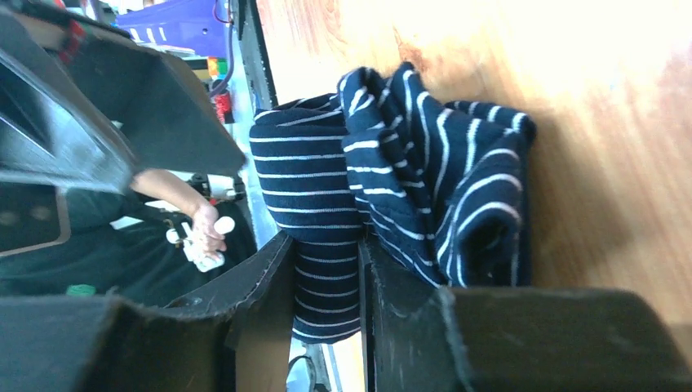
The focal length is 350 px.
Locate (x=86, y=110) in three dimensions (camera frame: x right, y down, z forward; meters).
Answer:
(-0.090, -0.029, 0.122)

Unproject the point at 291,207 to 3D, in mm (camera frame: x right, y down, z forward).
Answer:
(-18, 5, 122)

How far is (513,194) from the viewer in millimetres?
65

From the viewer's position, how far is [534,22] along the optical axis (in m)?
0.065

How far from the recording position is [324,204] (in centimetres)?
11.8

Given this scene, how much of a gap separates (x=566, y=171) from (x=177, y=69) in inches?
7.73

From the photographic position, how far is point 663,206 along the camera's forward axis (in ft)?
0.166

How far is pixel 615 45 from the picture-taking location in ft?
0.173

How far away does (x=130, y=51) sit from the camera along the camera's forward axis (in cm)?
17.8

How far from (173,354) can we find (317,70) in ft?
0.559

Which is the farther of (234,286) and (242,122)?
(242,122)

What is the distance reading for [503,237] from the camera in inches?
2.72

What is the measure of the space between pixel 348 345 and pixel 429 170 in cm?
17.5

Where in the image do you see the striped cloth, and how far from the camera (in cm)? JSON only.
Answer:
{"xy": [392, 163], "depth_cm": 9.2}

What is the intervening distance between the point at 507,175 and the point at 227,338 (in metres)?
0.059

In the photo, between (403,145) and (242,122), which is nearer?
(403,145)

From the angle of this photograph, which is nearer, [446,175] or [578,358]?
[578,358]

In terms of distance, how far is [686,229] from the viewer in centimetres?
4.8
